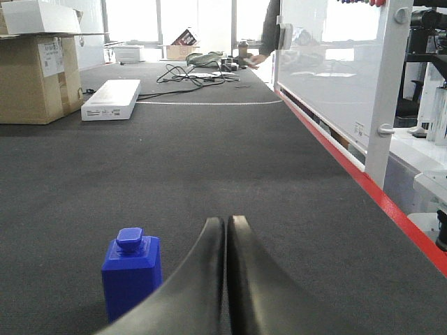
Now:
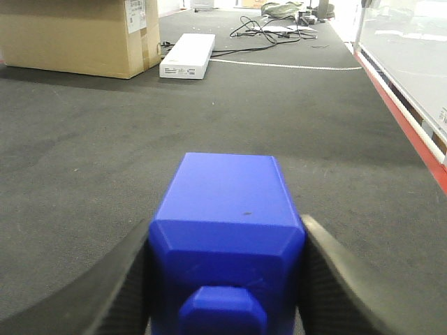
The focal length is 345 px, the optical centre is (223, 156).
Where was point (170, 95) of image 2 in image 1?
[93, 136]
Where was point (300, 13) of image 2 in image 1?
[222, 61]
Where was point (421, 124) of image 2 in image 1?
[340, 141]
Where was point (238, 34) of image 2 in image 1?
[164, 80]
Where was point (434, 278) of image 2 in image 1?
[373, 274]
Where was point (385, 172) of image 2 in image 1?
[314, 184]
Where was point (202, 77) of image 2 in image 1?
[128, 117]
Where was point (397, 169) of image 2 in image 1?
[324, 181]
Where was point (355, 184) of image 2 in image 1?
[287, 198]
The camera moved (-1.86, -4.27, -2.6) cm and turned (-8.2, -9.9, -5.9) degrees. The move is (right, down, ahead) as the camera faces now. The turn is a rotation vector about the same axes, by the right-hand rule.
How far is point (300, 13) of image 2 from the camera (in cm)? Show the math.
Same point in image 1: (222, 61)
Lens distortion: small
Corrected for the turn = (222, 61) rotated by (8.2, 9.9, 5.9) degrees = (297, 7)
Shift in y = 7 - 13 = -6 px, too small to triangulate
Estimated depth ≈ 231.3 cm
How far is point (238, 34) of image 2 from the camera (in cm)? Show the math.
Same point in image 1: (164, 80)
Lens distortion: small
Corrected for the turn = (164, 80) rotated by (8.2, 9.9, 5.9) degrees = (234, 25)
Shift in y = 25 - 34 = -9 px, too small to triangulate
Estimated depth ≈ 186.5 cm
